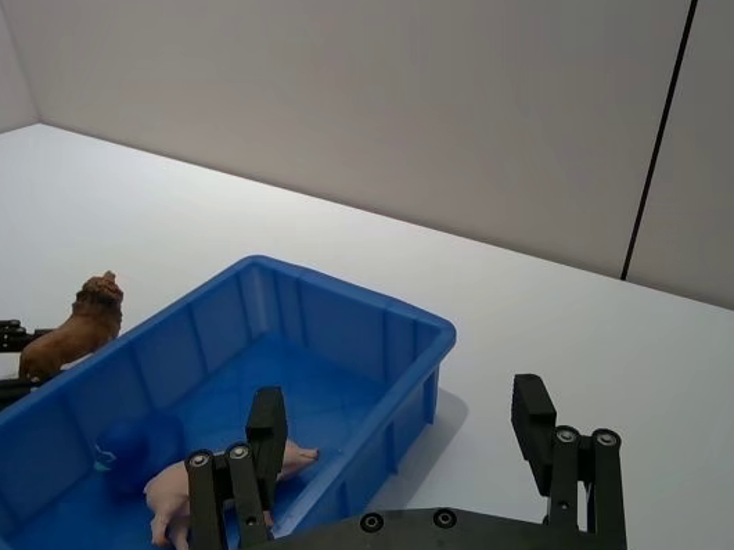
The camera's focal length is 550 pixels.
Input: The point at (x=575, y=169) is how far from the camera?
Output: about 48.8 centimetres
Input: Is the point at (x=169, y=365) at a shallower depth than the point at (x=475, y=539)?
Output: no
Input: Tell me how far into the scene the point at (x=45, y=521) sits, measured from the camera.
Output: about 31.7 centimetres
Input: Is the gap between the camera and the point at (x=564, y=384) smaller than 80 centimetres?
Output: yes
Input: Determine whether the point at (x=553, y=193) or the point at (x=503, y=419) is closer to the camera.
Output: the point at (x=503, y=419)
